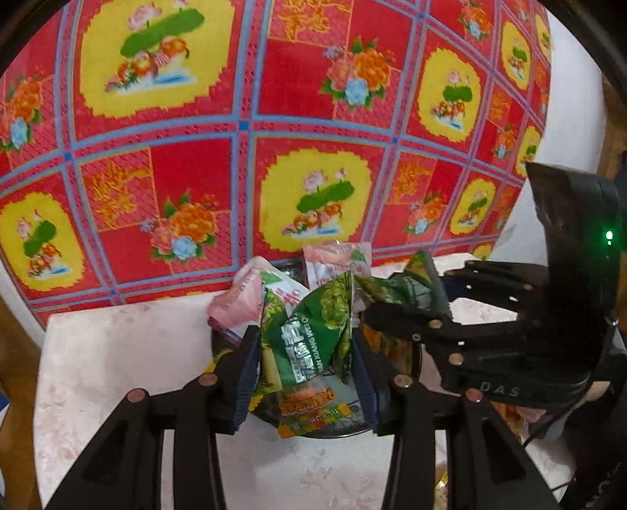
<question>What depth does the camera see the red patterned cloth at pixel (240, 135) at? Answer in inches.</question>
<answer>About 6.6 inches.</answer>
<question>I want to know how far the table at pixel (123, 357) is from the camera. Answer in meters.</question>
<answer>About 0.147 meters.</answer>
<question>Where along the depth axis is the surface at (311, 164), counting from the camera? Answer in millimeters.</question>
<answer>About 206 millimeters.</answer>
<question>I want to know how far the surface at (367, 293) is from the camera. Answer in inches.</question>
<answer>About 6.0 inches.</answer>
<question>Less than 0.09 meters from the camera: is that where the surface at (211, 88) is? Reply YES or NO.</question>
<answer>NO.</answer>
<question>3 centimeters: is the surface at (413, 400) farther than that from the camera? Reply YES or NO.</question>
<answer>YES.</answer>
